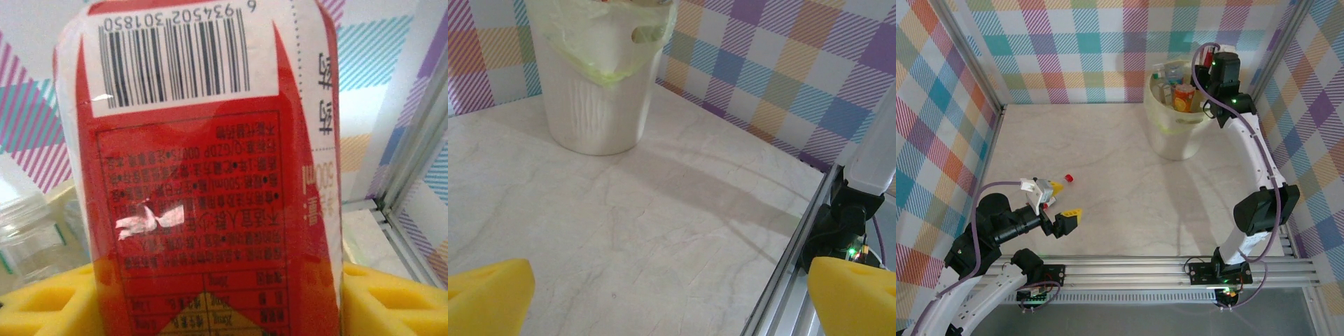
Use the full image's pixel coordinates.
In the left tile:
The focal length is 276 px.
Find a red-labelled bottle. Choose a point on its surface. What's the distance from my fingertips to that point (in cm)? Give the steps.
Where the fingertips would meet: at (225, 272), depth ~ 9.3 cm
Red-labelled bottle: at (203, 175), depth ~ 5.5 cm
Ahead = object depth - fingertip depth = 5.5 - 9.3 = -3.8 cm
Right of the fingertips ~ -0.5 cm
Down from the fingertips ~ -3.4 cm
Distance = sqrt(ahead**2 + right**2 + down**2) = sqrt((-3.8)**2 + (-0.5)**2 + (-3.4)**2) = 5.1 cm
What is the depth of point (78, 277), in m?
0.075
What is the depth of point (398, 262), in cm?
46.1
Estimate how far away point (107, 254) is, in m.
0.058
